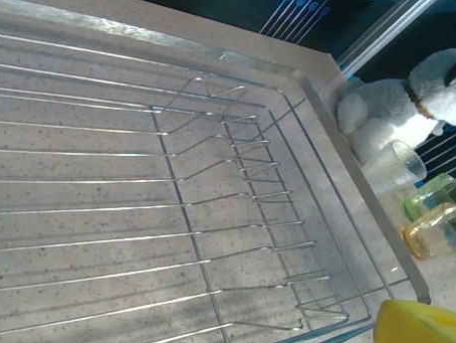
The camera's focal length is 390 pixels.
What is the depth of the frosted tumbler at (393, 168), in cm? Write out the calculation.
Real size ≈ 6.6 cm
Opposite edges: (383, 148), (403, 186)
Size in the image = √((403 - 383)² + (186 - 148)²) = 43 px
Depth = focal length × real size / size in the image = 390 × 6.6 / 43 = 59.9 cm
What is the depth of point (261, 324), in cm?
39.8
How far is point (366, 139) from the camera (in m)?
0.67
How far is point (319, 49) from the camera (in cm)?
87.2
